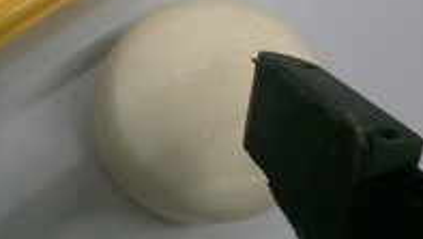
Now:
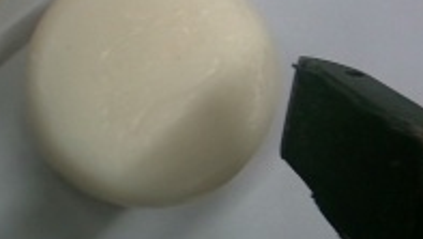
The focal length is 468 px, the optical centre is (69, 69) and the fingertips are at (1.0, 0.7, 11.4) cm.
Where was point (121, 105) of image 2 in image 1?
[192, 120]
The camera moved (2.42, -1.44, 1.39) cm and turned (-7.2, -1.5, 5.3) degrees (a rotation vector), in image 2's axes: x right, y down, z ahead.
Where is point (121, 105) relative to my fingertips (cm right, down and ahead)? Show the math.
In image 1: (192, 120)
Lens distortion: small
Without the rotation = (192, 120) rotated by (7.2, 1.5, -5.3) degrees = (206, 49)
Disparity in x = 206 - 121 = 85 px
Pixels from centre = 206 - 69 = 137 px
Depth = (focal length * move right - pixels from centre * move ahead) / disparity = (468 * 2.42 - 137 * 1.39) / 85 = (1132.56 - 190.43) / 85 = 942.13 / 85 = 11.1 cm
Right of the camera = (x - centre x) * depth / focal length = (121 - 69) * 11.1 / 468 = 1.2 cm
Down from the camera = (y - centre y) * depth / focal length = (105 - 69) * 11.1 / 468 = 0.9 cm
Offset = (right, down, depth) - fingertips = (1.2, 0.9, 11.1) - (1.0, 0.7, 11.4) = (0.2, 0.2, -0.3) cm
Between the fingers? yes
